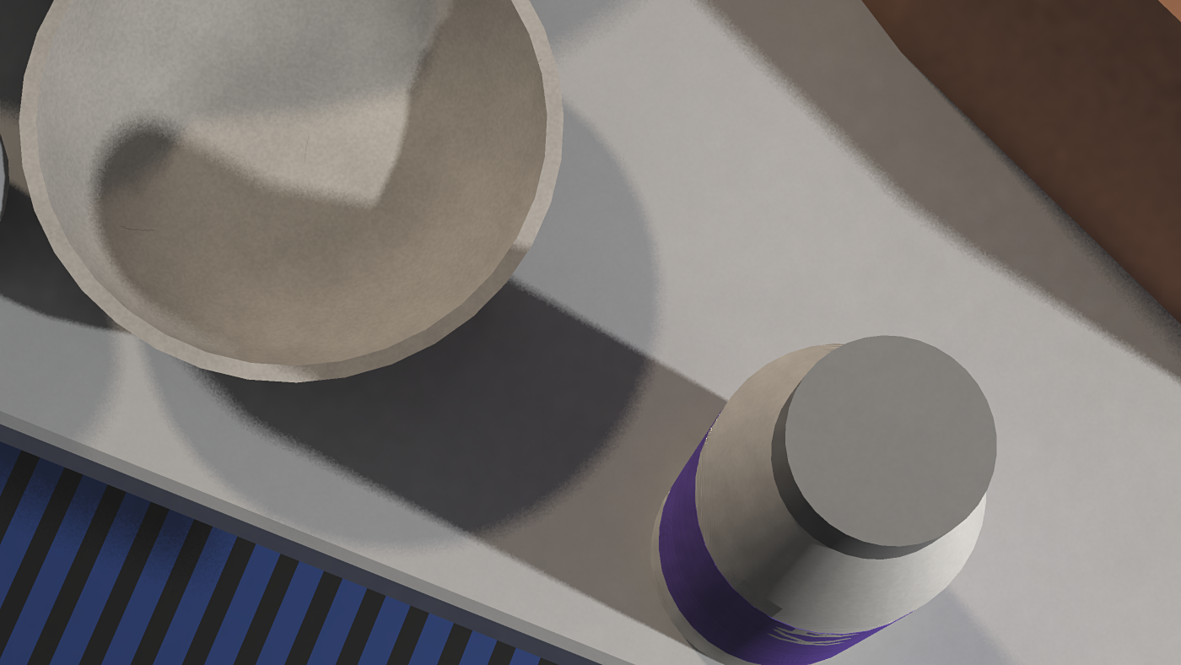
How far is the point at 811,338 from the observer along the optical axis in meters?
0.46

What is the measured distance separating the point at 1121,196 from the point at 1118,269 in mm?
26

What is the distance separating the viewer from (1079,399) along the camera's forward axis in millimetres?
456

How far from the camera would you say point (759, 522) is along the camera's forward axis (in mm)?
353

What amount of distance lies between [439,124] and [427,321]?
46 millimetres

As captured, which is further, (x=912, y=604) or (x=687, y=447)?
(x=687, y=447)

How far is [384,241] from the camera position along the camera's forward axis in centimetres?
44.9

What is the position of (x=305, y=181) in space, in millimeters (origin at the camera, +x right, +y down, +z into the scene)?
(-54, -29, 450)

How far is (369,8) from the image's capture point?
1.493 ft

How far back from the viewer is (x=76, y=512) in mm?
1378

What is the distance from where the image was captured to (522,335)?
45.1cm

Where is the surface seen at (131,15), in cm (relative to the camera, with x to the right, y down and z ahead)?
(-8.5, -5.9, 44.3)

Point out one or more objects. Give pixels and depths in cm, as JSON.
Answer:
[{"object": "bowl", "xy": [291, 170], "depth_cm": 45.0}]

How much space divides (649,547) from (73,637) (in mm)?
977

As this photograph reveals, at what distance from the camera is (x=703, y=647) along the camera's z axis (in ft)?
1.42

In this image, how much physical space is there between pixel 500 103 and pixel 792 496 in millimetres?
135

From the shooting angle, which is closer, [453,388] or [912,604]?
[912,604]

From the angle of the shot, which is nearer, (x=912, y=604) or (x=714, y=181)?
(x=912, y=604)
